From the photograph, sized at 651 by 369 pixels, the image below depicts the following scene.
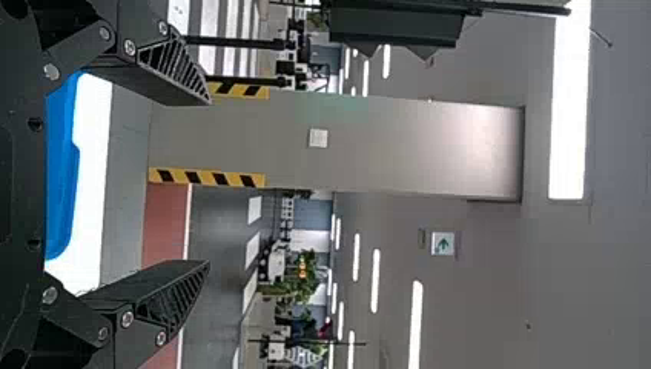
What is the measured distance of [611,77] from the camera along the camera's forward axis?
1747mm

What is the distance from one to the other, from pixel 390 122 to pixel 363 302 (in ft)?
20.273

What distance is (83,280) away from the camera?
504mm

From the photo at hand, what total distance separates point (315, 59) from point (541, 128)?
8427mm

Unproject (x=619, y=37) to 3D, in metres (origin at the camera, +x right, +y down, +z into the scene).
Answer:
(1.533, -0.761, 1.722)

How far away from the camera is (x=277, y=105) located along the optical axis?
7.630 feet

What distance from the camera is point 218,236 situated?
14.683ft

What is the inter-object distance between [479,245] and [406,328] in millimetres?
2389

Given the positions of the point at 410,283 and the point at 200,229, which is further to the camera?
the point at 410,283

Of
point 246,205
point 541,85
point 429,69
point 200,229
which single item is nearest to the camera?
point 541,85

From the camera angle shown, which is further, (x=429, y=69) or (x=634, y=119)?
(x=429, y=69)

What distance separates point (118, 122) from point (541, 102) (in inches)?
106.38

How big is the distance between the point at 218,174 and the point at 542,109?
2.264 metres

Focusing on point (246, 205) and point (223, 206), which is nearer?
point (223, 206)

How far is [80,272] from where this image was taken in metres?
0.494

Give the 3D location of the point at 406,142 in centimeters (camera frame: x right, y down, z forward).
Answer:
(57.1, -29.3, 237.0)

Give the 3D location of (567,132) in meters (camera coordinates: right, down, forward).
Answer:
(1.471, -0.306, 2.006)

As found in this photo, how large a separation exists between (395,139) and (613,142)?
1.201 metres

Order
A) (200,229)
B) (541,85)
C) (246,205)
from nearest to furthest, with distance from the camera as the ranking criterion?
1. (541,85)
2. (200,229)
3. (246,205)

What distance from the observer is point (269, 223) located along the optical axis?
10.798 m

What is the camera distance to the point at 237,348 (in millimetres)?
6130

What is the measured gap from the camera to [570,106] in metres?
1.998

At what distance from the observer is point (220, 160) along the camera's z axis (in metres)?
2.285
